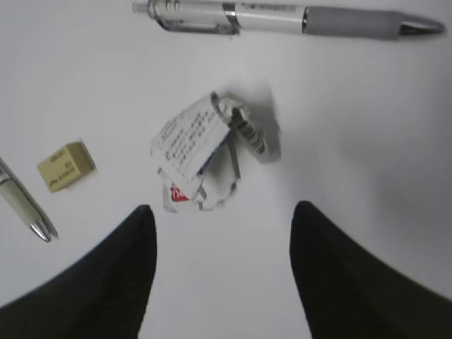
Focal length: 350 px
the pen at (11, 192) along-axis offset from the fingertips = 0.119 meters
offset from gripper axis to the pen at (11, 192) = 0.148 meters to the left, then 0.052 meters down
